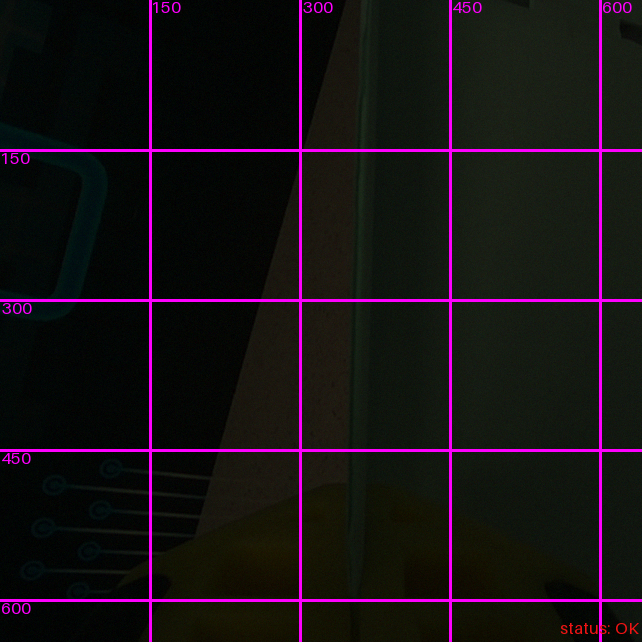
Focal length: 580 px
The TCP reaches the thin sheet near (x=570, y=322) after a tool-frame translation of 5.2 cm right, 0.5 cm up and 5.7 cm forward.
